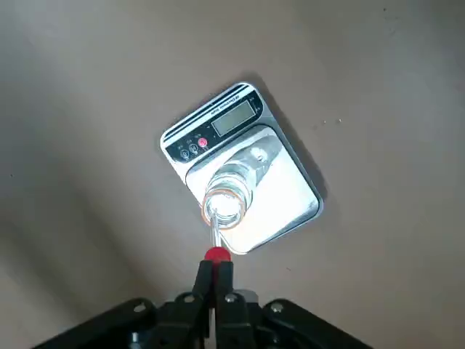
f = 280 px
tool-frame move to the balance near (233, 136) ... Right by 0.8 cm, then up by 8.1 cm, then forward by 21.9 cm
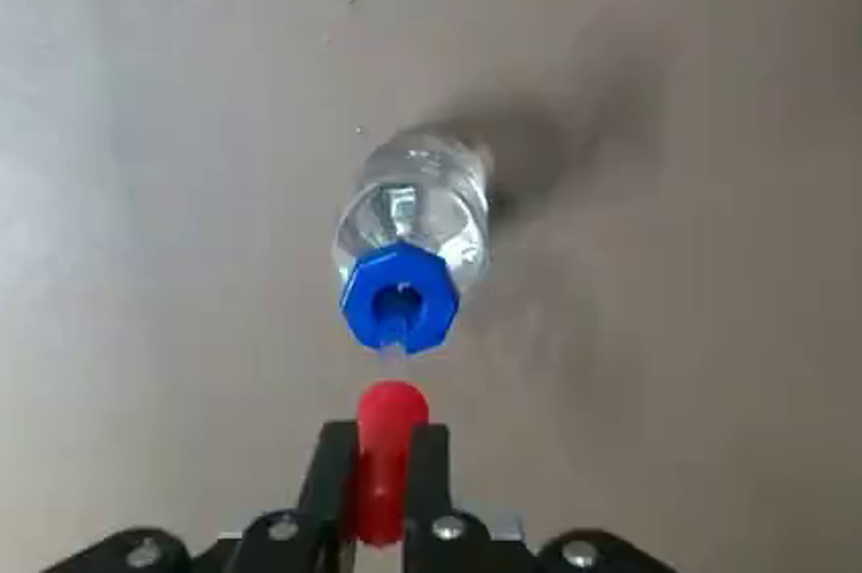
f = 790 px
tool-frame move to the red-topped dropper ... Right by 0.0 cm, then up by 0.9 cm, then forward by 0.7 cm
